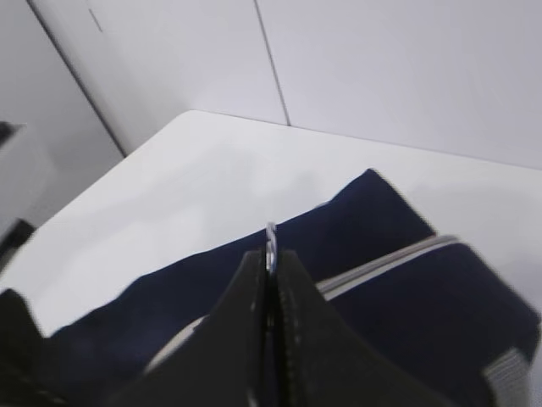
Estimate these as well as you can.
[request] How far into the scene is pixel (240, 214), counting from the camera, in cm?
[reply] 56.6 centimeters
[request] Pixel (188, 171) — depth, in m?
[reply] 0.681 meters
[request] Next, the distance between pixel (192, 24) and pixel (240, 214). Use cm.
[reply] 31.7 centimeters
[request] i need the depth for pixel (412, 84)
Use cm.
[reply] 49.0 centimeters
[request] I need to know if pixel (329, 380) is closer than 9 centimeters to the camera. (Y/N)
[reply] Y
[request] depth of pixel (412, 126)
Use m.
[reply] 0.536 meters
